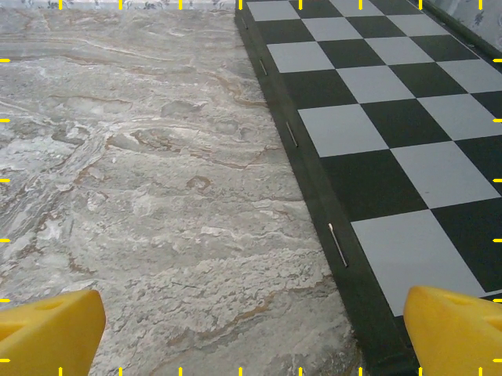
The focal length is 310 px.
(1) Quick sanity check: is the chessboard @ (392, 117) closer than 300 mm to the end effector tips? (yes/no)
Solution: yes
